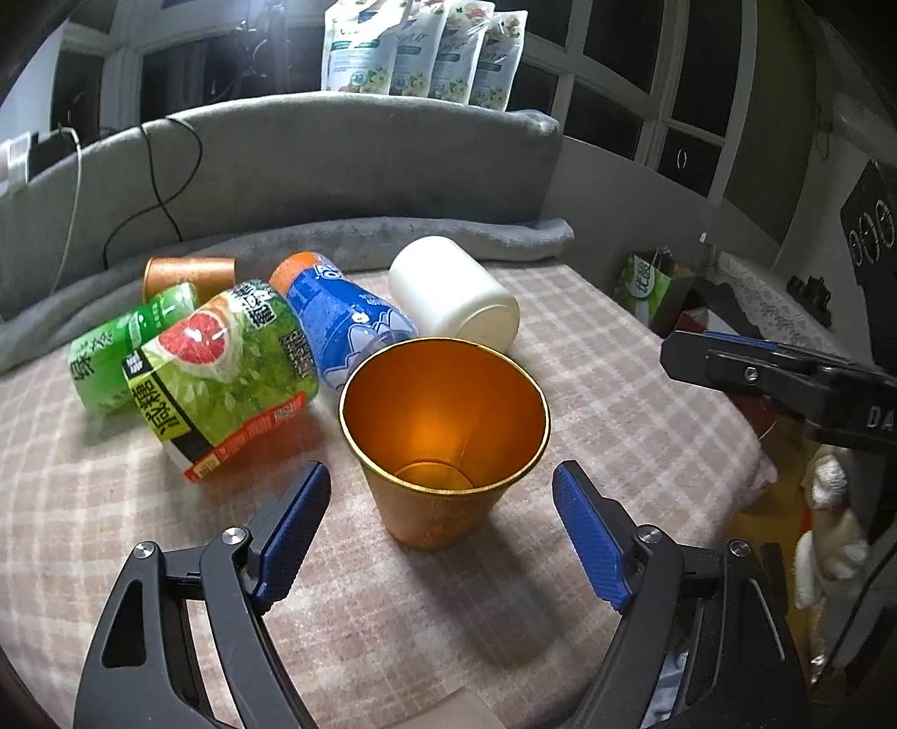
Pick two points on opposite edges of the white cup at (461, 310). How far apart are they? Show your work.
Physical size: about 11.1 cm
Endpoints: (398, 254), (507, 351)
Size in the image = sqrt((507 - 398)^2 + (351 - 254)^2) = 146 px
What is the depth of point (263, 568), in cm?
6.2
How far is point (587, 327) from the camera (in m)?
0.33
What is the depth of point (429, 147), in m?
0.33
